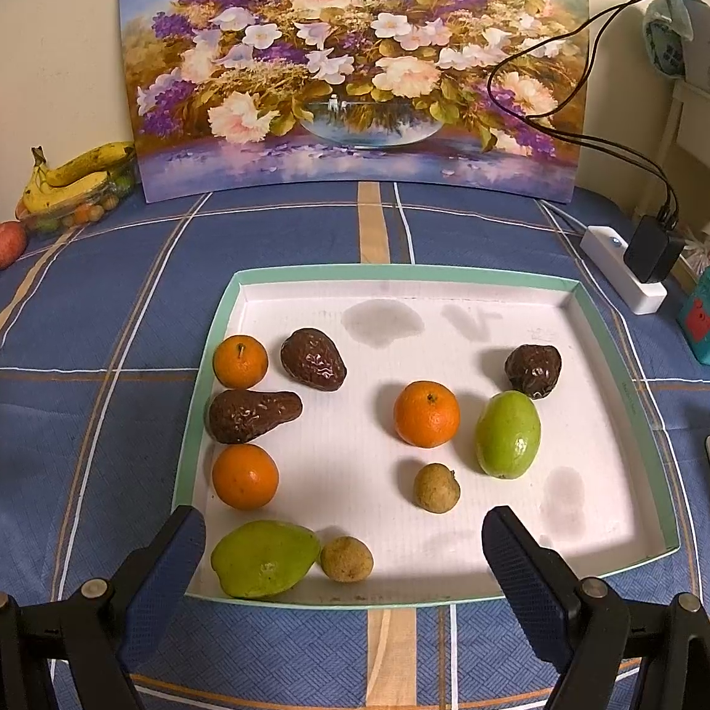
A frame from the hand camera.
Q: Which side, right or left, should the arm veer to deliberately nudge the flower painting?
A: left
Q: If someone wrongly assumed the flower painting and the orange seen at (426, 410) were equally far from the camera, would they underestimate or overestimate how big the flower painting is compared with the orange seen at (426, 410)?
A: underestimate
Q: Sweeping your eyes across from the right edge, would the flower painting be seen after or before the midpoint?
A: after
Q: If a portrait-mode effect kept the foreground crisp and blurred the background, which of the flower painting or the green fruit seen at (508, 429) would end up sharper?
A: the green fruit
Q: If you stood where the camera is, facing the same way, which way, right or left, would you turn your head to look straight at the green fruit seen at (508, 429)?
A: right
